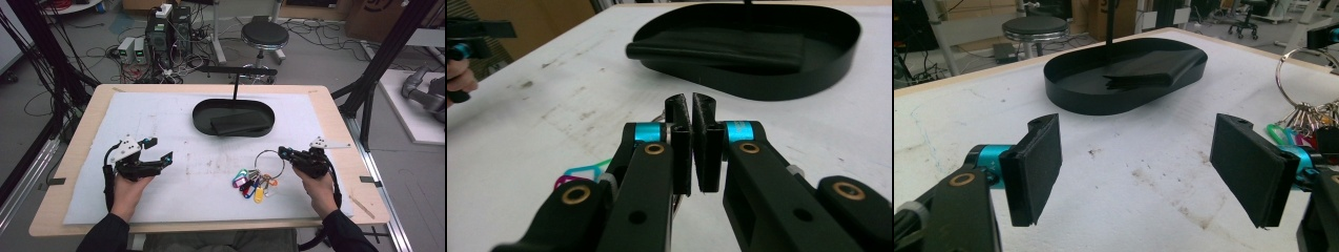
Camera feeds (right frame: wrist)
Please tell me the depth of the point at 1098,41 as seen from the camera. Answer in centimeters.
258 cm.
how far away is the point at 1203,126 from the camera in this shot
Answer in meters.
0.28 m.
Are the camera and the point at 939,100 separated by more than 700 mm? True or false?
False.
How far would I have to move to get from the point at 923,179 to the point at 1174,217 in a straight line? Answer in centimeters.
21 cm.
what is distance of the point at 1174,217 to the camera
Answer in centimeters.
18 cm.
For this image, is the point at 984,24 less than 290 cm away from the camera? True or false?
True.
